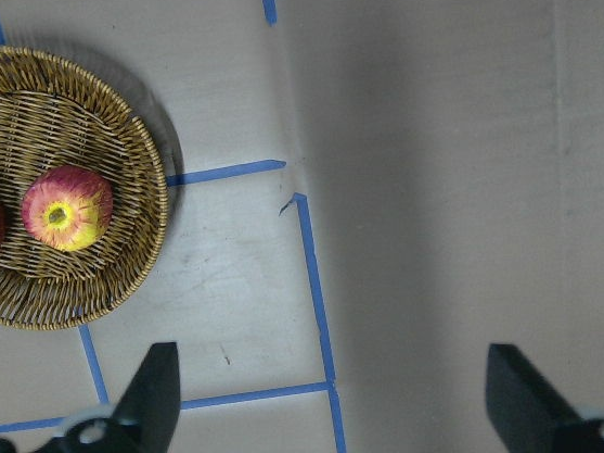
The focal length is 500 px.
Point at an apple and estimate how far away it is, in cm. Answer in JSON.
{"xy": [68, 202], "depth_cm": 40.3}
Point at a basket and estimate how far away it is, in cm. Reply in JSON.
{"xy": [18, 113], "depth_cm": 44.4}
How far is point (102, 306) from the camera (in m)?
0.46
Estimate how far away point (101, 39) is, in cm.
43.4
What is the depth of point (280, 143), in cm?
45.3
